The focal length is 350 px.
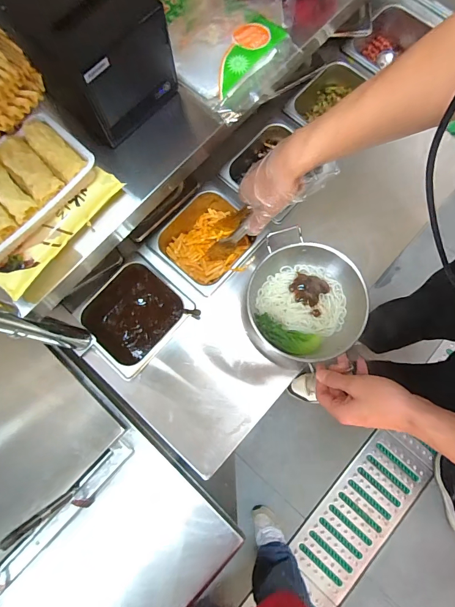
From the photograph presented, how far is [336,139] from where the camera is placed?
382mm

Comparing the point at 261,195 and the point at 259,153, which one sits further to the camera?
the point at 259,153

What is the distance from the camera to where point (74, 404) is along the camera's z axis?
4.173 ft

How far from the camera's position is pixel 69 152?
14.95 inches

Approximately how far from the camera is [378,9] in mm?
718

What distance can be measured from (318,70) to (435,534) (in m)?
1.576

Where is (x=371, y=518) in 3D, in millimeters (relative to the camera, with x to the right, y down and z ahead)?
(512, 764, 1235)

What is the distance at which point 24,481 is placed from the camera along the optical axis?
109.9 cm

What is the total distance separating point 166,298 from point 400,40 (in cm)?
76.5

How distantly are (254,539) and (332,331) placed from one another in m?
0.960

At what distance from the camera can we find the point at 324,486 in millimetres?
1240

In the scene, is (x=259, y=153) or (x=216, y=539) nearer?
(x=216, y=539)

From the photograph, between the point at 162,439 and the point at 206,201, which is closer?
the point at 162,439

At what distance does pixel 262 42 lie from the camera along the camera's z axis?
1.535 ft

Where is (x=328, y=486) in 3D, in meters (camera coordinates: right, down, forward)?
(0.363, 0.655, 1.247)

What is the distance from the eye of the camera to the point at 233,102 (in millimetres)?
453

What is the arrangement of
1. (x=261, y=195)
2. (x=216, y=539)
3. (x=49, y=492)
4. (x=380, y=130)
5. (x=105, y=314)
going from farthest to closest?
1. (x=49, y=492)
2. (x=105, y=314)
3. (x=216, y=539)
4. (x=261, y=195)
5. (x=380, y=130)

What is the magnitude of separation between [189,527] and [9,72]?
630 millimetres

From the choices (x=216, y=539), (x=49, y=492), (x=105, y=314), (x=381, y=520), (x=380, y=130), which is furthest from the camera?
(x=381, y=520)

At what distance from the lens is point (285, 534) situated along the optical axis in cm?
118.6

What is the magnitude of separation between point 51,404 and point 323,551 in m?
1.083

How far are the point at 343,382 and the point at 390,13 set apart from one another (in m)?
0.795

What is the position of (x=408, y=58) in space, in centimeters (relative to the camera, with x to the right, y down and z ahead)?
(16.9, -22.9, 32.5)
